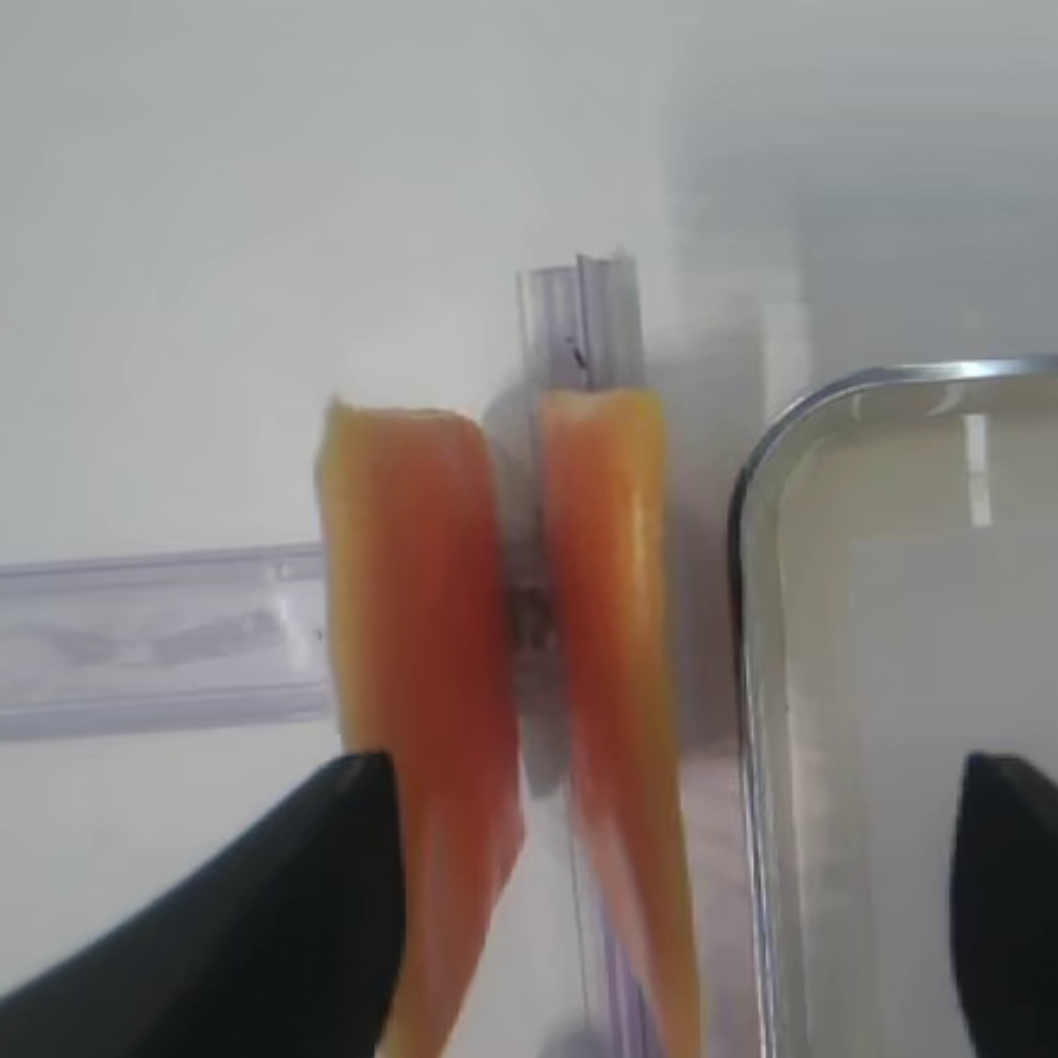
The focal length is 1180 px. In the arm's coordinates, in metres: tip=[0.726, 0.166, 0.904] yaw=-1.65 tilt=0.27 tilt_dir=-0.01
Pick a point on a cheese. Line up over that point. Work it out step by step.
Cheese: at (503, 725)
Spot straight below the gripper: (682, 737)
Gap right in the picture ≈ -0.032 m
Gap up in the picture ≈ -0.017 m
Picture right, in the arm's axes = (cos(yaw), sin(yaw)) = (cos(-1.65), sin(-1.65)) = (-0.079, -0.997)
Picture up, in the arm's axes = (-sin(yaw), cos(yaw)) = (0.997, -0.079)
Move = gap right × picture right + gap up × picture up = -0.032 × (-0.079, -0.997) + (-0.017) × (0.997, -0.079) = (-0.014, 0.033) m
Target = tip + move = (0.726, 0.166) + (-0.014, 0.033) = (0.712, 0.199) m
Distance to move = √((-0.014)² + 0.033²) = 0.036 m
Lined up before the move (within 0.02 m)? 0.036 ≥ 0.02, so no
